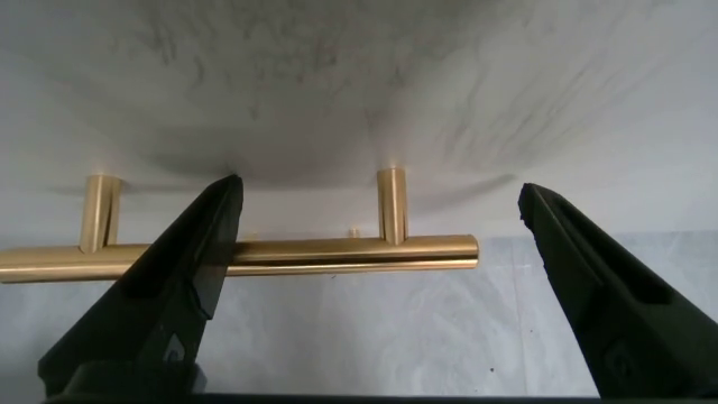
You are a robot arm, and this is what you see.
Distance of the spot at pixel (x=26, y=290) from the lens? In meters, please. 0.479
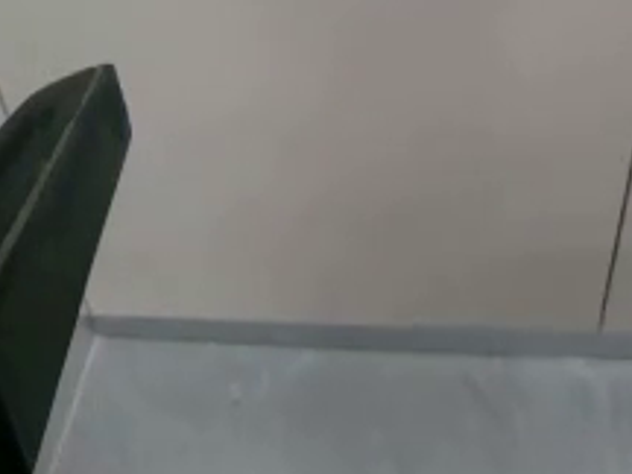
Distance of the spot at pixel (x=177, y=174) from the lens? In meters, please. 0.625
